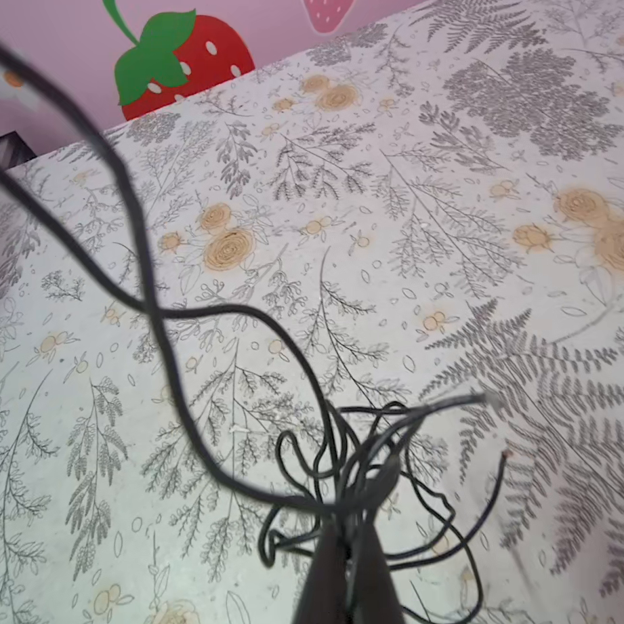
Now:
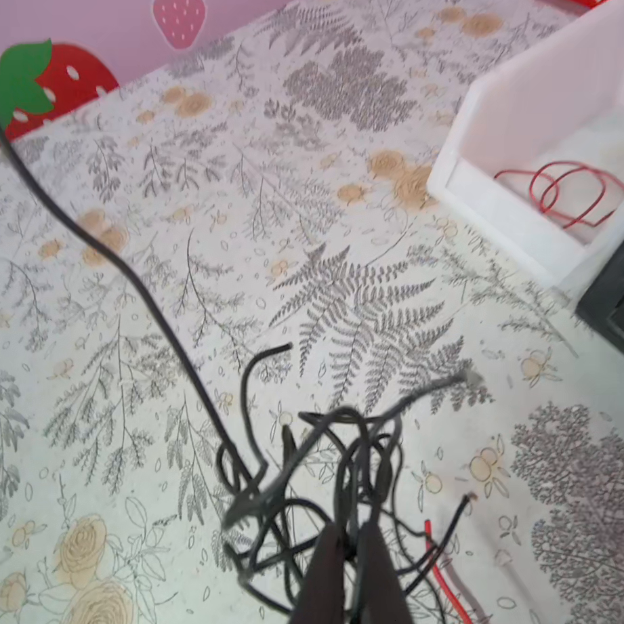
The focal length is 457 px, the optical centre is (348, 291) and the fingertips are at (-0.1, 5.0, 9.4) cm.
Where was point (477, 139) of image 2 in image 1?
out of view
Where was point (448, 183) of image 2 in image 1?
out of view
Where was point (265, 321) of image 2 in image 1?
[414, 391]
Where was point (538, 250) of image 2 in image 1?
out of view
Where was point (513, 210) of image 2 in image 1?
out of view
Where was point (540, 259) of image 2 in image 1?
out of view
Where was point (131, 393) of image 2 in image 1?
[244, 446]
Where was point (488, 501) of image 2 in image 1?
out of view
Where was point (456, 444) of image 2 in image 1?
out of view
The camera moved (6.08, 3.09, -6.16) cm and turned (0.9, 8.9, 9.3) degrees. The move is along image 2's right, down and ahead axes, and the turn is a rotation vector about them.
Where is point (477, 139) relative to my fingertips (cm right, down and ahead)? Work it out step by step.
Match in image 1: out of view, so can't triangulate
Depth by eye ≈ 29.0 cm
Right of the camera ≈ 8.2 cm
Down from the camera ≈ -9.0 cm
Offset = (right, down, depth) - fingertips = (8.2, -9.0, 29.0) - (-0.1, 5.0, 9.4) = (8.3, -14.0, 19.6) cm
Between the fingers? no
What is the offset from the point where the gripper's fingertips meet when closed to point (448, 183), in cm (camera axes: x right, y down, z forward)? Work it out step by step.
Match in image 1: out of view, so can't triangulate
Depth by eye ≈ 29.1 cm
Right of the camera ≈ 6.3 cm
Down from the camera ≈ -6.4 cm
Offset = (right, down, depth) - fingertips = (6.3, -6.4, 29.1) - (-0.1, 5.0, 9.4) = (6.4, -11.4, 19.7) cm
Between the fingers? no
